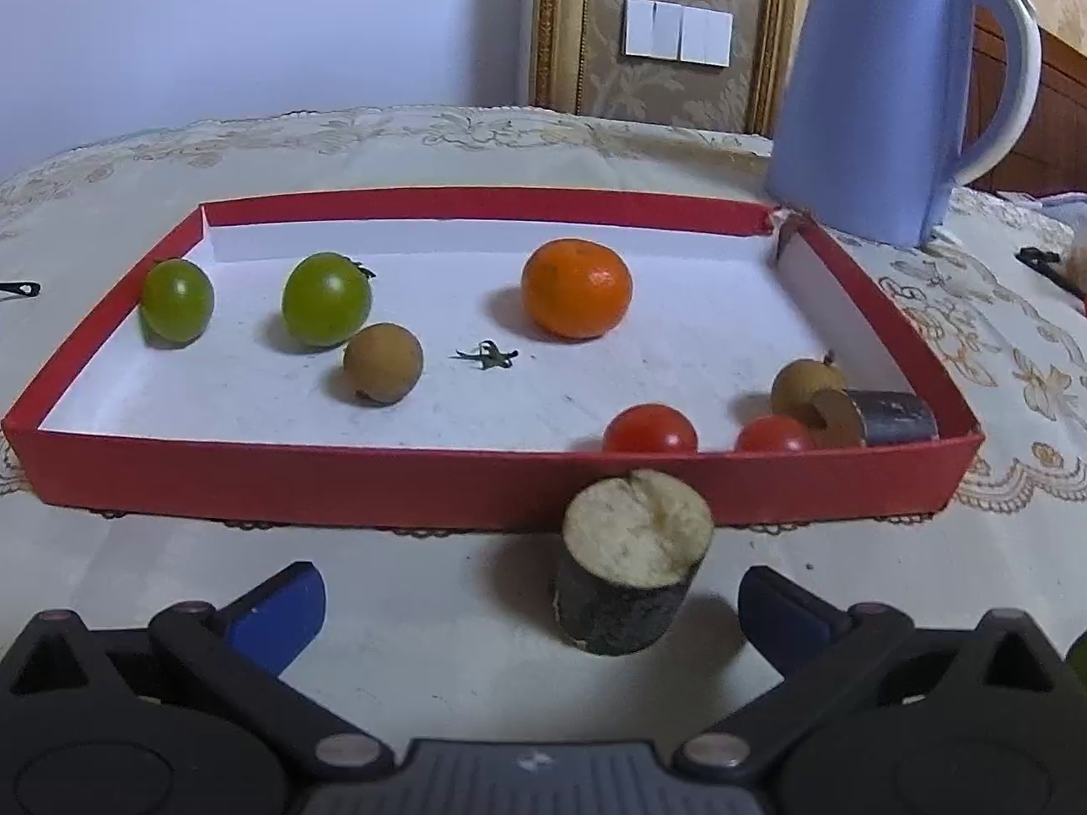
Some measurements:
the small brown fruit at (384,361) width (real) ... 1 inch.
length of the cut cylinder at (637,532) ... 2 inches.
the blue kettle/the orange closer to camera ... The orange.
